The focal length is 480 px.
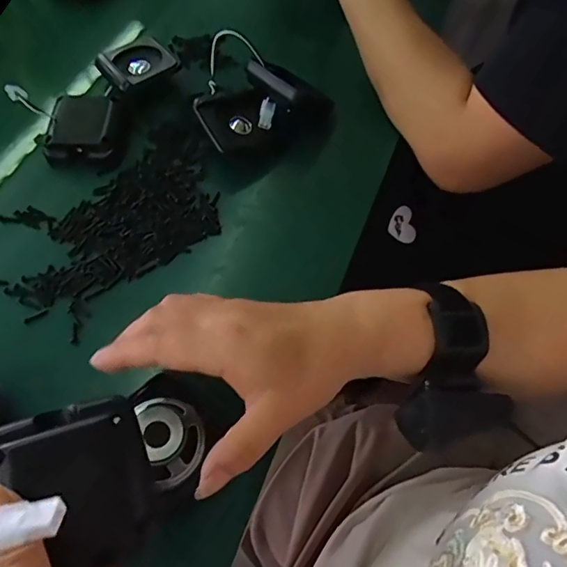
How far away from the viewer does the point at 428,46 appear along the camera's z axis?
405 millimetres

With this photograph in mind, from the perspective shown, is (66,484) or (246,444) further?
(246,444)

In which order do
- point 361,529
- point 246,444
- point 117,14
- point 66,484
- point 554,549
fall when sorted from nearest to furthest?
point 554,549 → point 66,484 → point 246,444 → point 361,529 → point 117,14

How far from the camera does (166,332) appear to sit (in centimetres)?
25.8

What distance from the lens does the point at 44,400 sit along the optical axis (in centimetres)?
31.0

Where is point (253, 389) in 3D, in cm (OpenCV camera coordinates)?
(-1.5, 5.5, 25.0)

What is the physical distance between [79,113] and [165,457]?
30.8 cm

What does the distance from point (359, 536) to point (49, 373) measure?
270mm

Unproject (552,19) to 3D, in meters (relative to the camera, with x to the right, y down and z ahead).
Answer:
(0.224, -0.219, 0.402)

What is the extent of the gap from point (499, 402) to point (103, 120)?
1.245ft

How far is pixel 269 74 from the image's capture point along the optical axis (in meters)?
0.414

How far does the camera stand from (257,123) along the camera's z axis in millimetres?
433

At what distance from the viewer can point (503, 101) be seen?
1.722 feet

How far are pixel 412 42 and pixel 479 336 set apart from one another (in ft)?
0.874

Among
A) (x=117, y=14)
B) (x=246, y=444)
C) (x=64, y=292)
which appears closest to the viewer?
(x=246, y=444)

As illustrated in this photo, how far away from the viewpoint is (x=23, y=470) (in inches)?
7.99

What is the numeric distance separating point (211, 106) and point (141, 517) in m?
0.324

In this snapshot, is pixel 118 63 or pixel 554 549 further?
pixel 118 63

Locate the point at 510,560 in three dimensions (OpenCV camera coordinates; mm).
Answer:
(94, 114, 199)

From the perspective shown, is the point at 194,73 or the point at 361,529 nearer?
the point at 361,529

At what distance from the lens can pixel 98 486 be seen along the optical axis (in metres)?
0.214

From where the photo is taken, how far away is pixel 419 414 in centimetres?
27.2

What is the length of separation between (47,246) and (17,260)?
0.077ft
